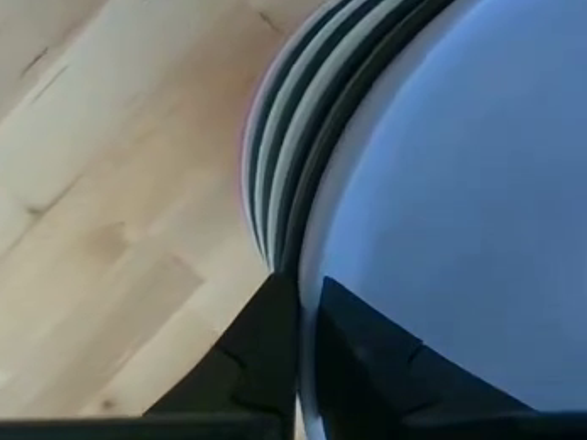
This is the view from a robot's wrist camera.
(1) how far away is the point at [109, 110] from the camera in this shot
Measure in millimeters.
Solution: 270 mm or so.
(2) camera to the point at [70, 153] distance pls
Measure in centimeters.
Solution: Its depth is about 27.1 cm.
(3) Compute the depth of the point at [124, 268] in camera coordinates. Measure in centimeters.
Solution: About 29.3 cm from the camera.
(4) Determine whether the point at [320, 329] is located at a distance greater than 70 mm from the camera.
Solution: yes
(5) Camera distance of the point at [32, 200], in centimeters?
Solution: About 27.3 cm.
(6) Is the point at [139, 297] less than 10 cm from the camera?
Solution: no
